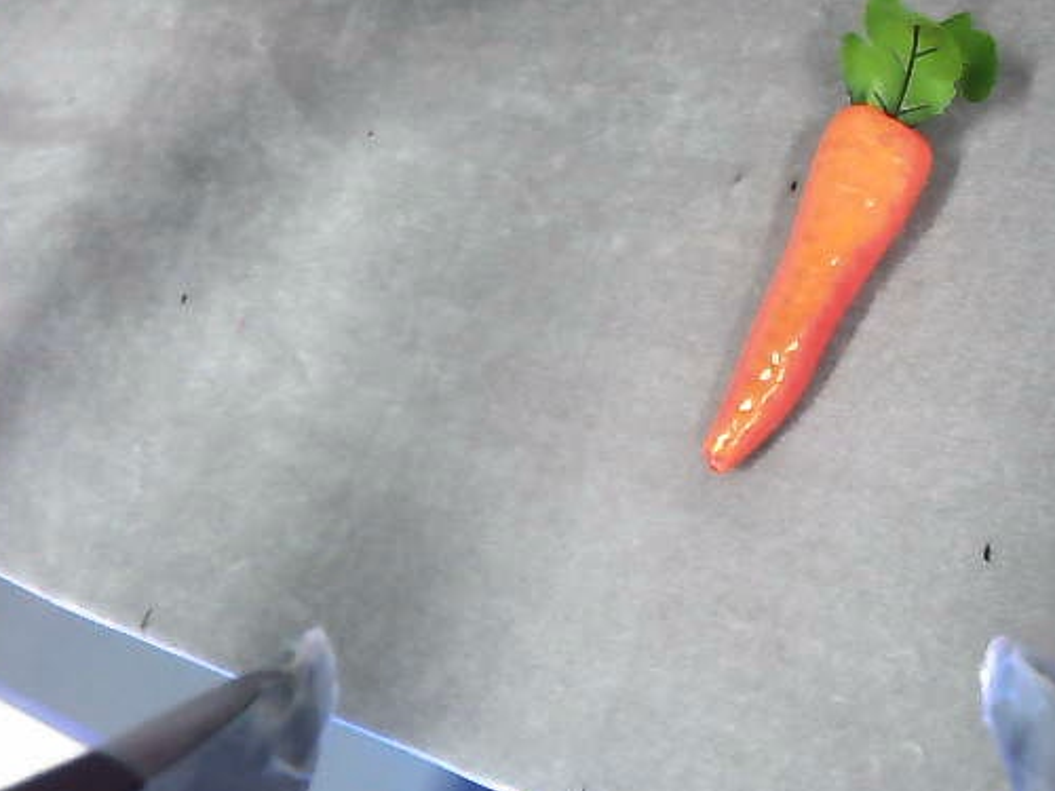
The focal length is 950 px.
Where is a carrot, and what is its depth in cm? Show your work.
Position in the image: (906, 68)
Endpoints: (704, 448), (941, 22)
Size in pixels = sqrt((941 - 704)**2 + (448 - 22)**2) = 487 px
Actual size ~ 16.5 cm
Distance from the camera = focal length * actual size / size in pixels = 950 * 16.5 / 487 = 32.2 cm
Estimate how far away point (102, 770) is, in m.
0.092
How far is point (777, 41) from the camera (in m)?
0.401
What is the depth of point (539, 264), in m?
0.404
